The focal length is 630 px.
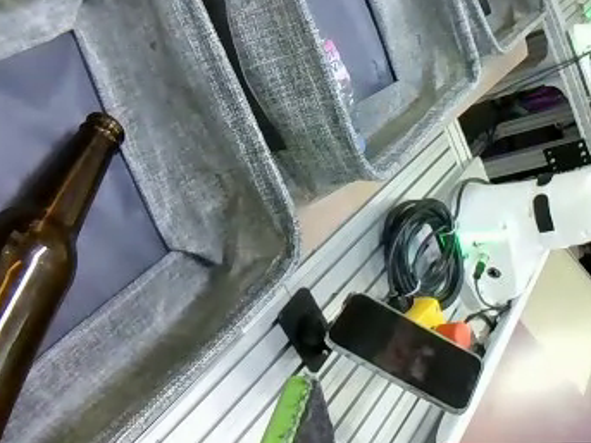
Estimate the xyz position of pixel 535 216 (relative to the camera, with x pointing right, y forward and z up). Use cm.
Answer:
(34.6, 86.2, 0.7)

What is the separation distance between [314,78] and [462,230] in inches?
23.16

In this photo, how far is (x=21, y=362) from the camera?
0.28 meters

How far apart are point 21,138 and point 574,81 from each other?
1.72m

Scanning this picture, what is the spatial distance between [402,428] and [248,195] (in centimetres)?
51.7

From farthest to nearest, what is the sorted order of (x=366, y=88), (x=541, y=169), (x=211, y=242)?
1. (x=541, y=169)
2. (x=366, y=88)
3. (x=211, y=242)

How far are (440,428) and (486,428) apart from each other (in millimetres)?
64

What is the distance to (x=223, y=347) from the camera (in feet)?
1.07

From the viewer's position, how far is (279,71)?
404 mm

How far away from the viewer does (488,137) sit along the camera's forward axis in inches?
88.29

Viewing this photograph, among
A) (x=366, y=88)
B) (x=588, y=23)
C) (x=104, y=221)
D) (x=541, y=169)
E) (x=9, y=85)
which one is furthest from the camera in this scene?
(x=541, y=169)

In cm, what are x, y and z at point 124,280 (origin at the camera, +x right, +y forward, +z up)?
(-10.6, 37.8, -3.6)

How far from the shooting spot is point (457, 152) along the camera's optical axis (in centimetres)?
102.7

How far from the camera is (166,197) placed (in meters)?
0.40

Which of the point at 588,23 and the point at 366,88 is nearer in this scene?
the point at 366,88

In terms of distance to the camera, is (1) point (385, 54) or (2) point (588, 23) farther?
(2) point (588, 23)

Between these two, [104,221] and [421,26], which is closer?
[104,221]

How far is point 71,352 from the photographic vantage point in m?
0.34

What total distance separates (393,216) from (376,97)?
27.8cm

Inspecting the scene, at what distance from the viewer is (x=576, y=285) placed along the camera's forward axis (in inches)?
43.17

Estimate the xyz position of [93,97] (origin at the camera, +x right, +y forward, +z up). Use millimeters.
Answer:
(-128, 374, 76)

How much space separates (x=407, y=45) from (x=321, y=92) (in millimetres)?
271

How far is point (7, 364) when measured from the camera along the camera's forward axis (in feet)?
0.89
